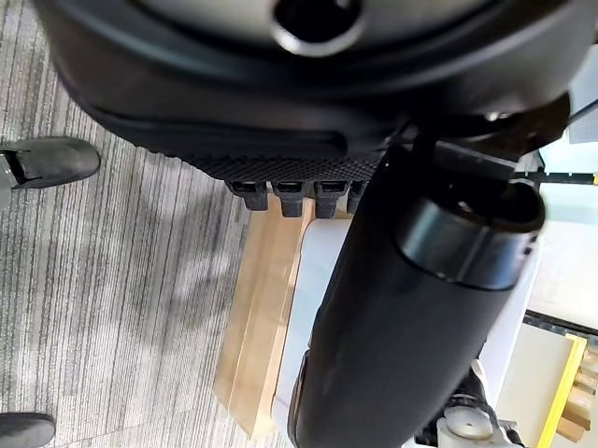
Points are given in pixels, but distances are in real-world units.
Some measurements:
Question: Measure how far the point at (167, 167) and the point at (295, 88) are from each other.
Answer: 20.7 inches

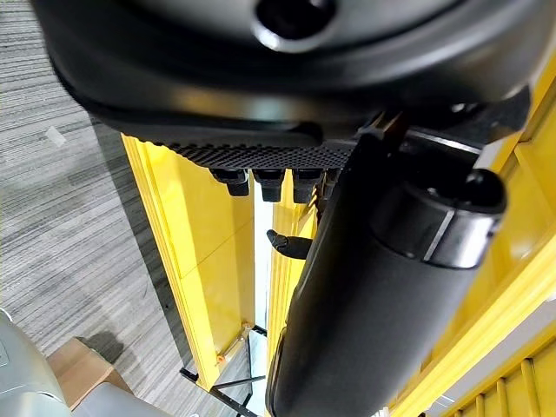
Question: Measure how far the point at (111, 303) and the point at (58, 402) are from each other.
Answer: 25.9 inches

